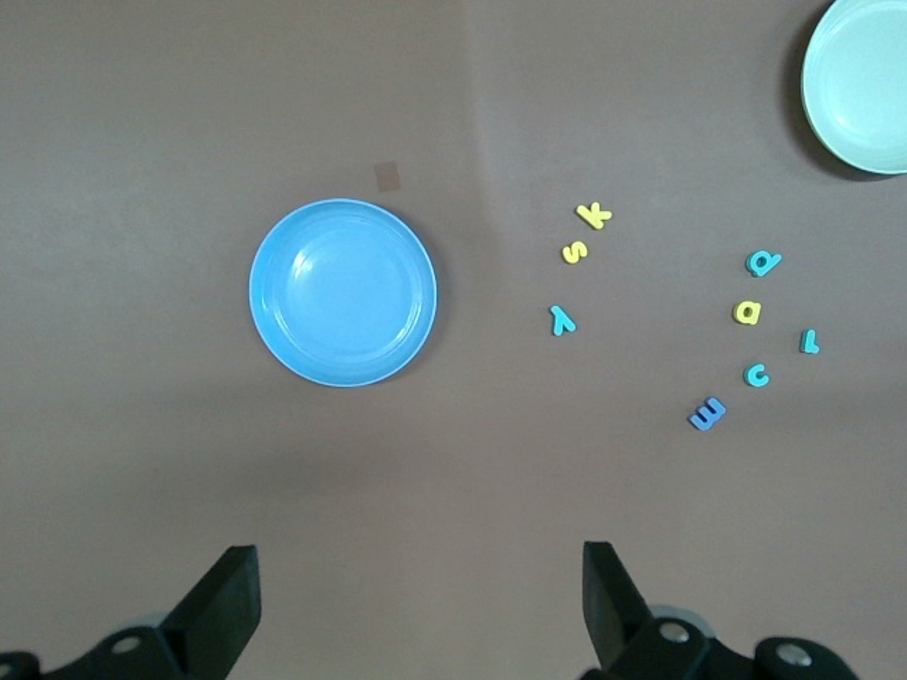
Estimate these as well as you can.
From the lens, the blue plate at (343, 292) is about 23 inches away.
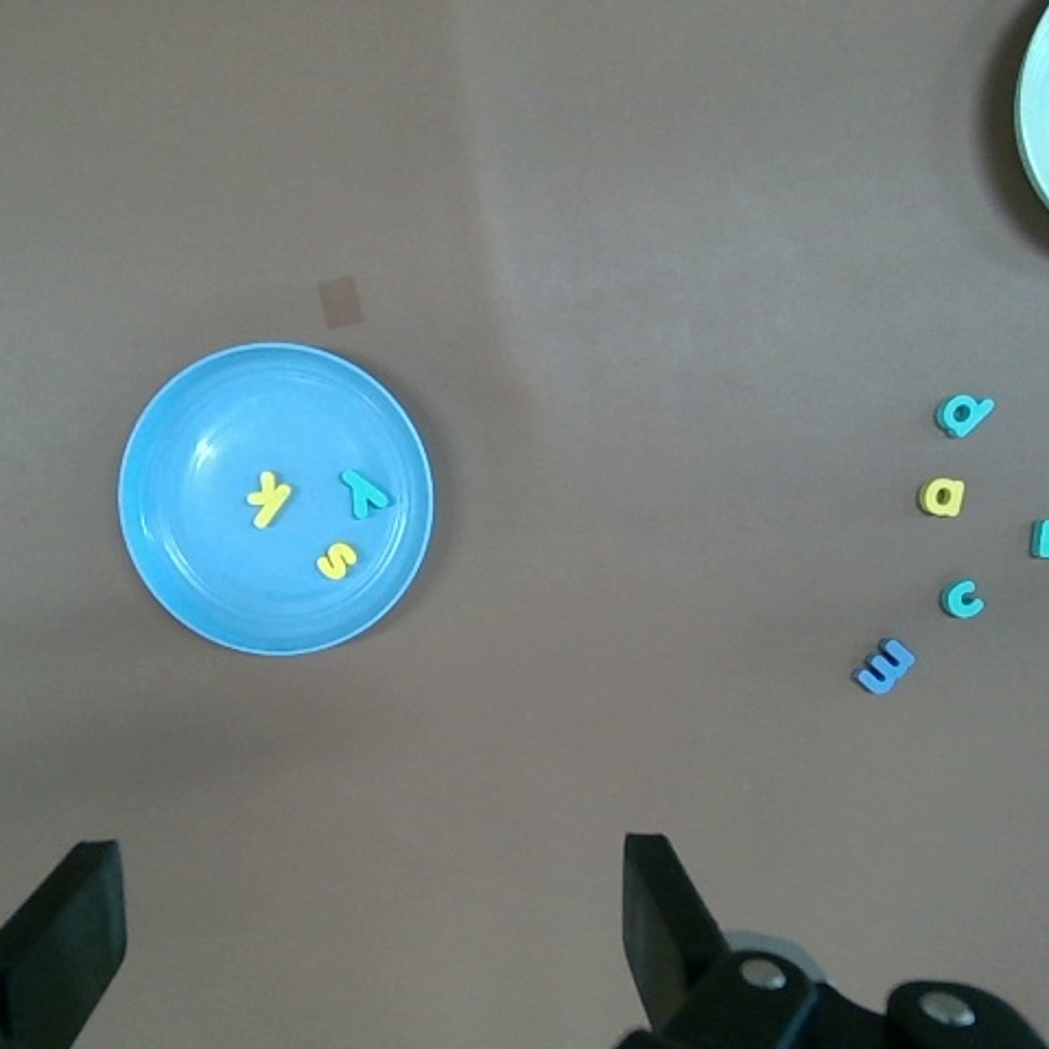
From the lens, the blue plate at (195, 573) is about 22 inches away.
